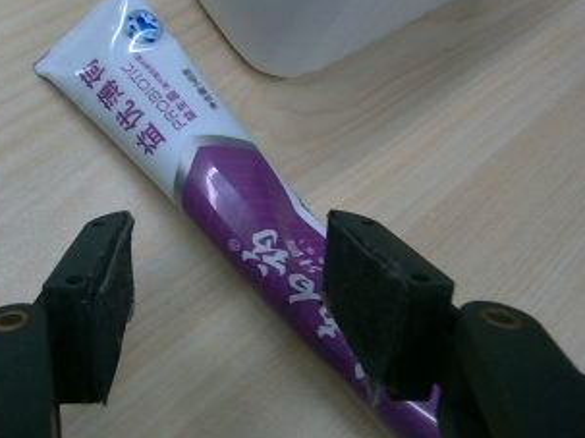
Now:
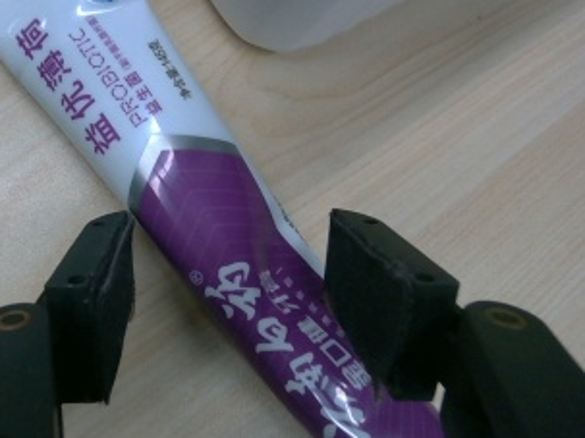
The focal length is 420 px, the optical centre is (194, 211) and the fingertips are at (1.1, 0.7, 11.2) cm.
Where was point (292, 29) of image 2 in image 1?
[296, 58]
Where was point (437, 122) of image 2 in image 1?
[423, 129]
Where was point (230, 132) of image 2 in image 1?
[251, 136]
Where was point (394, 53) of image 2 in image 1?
[380, 77]
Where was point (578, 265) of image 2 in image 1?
[567, 245]
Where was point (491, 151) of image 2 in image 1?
[473, 151]
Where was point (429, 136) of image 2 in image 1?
[418, 140]
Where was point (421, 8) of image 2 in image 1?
[398, 43]
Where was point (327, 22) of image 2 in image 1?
[323, 51]
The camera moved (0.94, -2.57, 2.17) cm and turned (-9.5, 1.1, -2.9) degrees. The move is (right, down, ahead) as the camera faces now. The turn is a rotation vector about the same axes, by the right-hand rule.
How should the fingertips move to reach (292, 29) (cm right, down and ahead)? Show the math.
Match in image 1: (296, 58)
Lens distortion: small
With the camera's turn undone = (296, 58) rotated by (9.5, -1.1, 2.9) degrees = (305, -20)
Disparity in y = -20 - 29 = -49 px
Pixels from centre = -20 - 211 = -231 px
Depth = (focal length * move down - pixels from centre * move ahead) / disparity = (420 * (-2.57) - (-231) * 2.17) / (-49) = (-1079.4 - (-501.27)) / (-49) = -578.13 / (-49) = 11.8 cm
Right of the camera = (x - centre x) * depth / focal length = (292 - 194) * 11.8 / 420 = 2.8 cm
Down from the camera = (y - centre y) * depth / focal length = (29 - 211) * 11.8 / 420 = -5.1 cm
Offset = (right, down, depth) - fingertips = (2.8, -5.1, 11.8) - (1.1, 0.7, 11.2) = (1.7, -5.8, 0.6) cm
Would closing now pinch that exact spot? no
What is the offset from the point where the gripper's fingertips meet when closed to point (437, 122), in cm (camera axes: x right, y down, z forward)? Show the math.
Match in image 1: (423, 129)
Lens distortion: small
With the camera's turn undone = (423, 129) rotated by (9.5, -1.1, 2.9) degrees = (428, 67)
Disparity in y = 67 - 122 = -55 px
Pixels from centre = 67 - 211 = -144 px
Depth = (focal length * move down - pixels from centre * move ahead) / disparity = (420 * (-2.57) - (-144) * 2.17) / (-55) = (-1079.4 - (-312.48)) / (-55) = -766.92 / (-55) = 13.9 cm
Right of the camera = (x - centre x) * depth / focal length = (437 - 194) * 13.9 / 420 = 8.0 cm
Down from the camera = (y - centre y) * depth / focal length = (122 - 211) * 13.9 / 420 = -2.9 cm
Offset = (right, down, depth) - fingertips = (8.0, -2.9, 13.9) - (1.1, 0.7, 11.2) = (6.9, -3.6, 2.7) cm
Would closing now pinch that exact spot? no
